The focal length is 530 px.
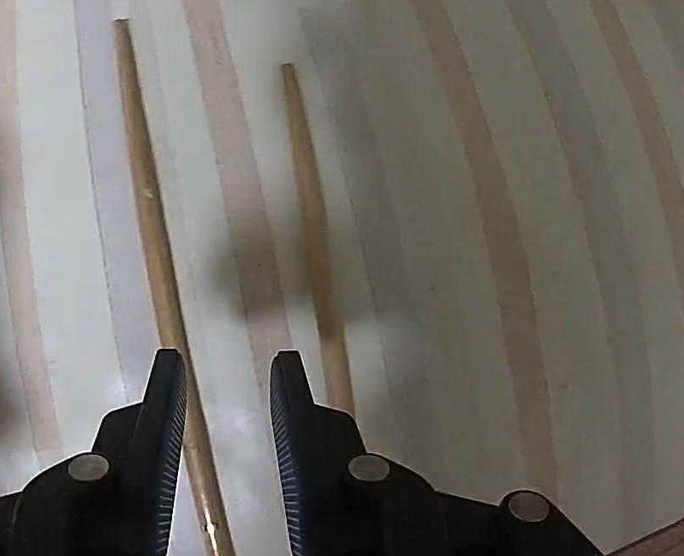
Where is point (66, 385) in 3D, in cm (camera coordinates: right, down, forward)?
(-9.9, 4.2, 17.4)

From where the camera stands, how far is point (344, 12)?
0.19 meters

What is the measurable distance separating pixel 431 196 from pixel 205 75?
3.71 inches

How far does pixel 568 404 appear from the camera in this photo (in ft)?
0.59

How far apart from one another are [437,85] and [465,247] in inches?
2.37

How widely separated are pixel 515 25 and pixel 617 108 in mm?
54

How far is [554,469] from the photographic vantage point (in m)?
0.18

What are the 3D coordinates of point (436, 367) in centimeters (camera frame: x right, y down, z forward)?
(3.3, 3.1, 18.0)

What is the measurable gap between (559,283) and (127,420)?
153 millimetres

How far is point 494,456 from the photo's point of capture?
178 mm

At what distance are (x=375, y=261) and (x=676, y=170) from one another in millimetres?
138

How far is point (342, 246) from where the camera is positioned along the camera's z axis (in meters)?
0.18

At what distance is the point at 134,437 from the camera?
0.268ft

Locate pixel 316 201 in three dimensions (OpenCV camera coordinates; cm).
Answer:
(-0.9, -2.6, 18.1)

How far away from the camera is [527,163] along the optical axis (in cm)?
18.5

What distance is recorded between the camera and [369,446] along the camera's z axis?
178 mm

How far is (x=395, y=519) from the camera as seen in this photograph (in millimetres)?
69

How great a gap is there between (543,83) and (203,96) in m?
0.13
